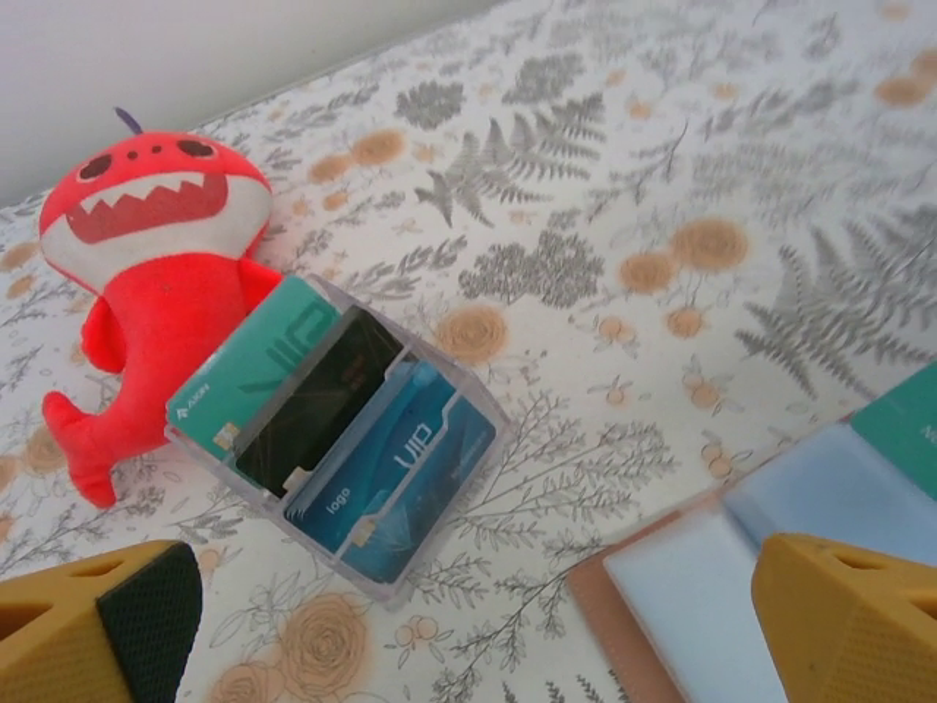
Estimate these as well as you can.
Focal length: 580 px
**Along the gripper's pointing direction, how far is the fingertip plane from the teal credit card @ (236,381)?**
16.4 centimetres

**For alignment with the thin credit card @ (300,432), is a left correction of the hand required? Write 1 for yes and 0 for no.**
1

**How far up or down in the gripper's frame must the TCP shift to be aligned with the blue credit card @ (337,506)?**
9.2 centimetres down

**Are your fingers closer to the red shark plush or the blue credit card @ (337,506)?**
the blue credit card

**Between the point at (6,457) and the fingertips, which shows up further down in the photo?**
the fingertips

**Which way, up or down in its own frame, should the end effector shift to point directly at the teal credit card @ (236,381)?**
down

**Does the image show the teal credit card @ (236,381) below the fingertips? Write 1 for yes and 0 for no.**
0

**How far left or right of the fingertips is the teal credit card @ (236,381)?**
10.8 centimetres left

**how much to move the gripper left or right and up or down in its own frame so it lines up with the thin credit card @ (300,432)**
7.5 centimetres left, 7.1 centimetres down

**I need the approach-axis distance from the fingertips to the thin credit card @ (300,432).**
14.6 centimetres

